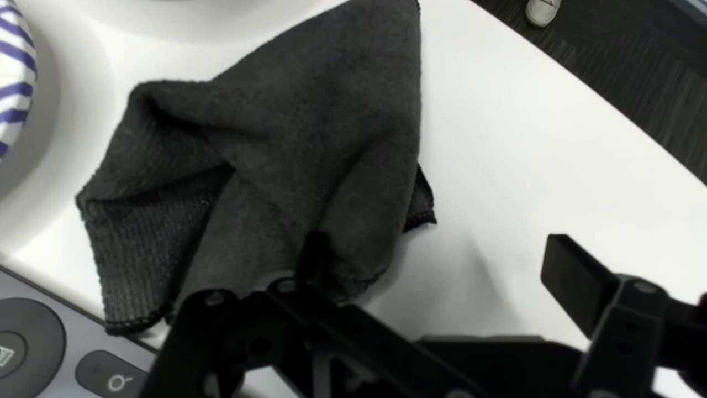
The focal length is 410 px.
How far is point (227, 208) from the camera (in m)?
0.17
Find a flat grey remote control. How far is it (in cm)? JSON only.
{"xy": [61, 347], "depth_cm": 14.3}
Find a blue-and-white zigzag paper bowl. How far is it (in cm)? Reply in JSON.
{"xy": [16, 83], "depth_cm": 14.5}
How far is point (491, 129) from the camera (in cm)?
23.6
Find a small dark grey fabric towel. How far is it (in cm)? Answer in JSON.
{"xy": [276, 137], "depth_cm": 16.3}
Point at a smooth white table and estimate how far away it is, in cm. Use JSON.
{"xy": [497, 99], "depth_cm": 24.5}
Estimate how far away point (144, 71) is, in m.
0.20
